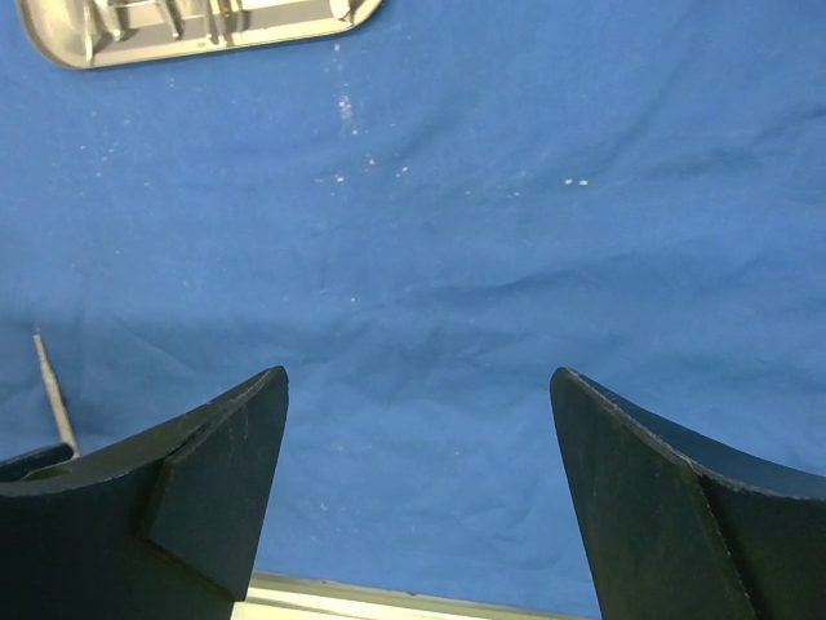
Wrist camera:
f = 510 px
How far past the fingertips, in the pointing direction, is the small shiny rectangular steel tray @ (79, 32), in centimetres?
26.5
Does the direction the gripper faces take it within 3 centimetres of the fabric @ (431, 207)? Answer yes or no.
No
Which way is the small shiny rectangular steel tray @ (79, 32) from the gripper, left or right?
left
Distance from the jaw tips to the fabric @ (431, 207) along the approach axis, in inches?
6.5
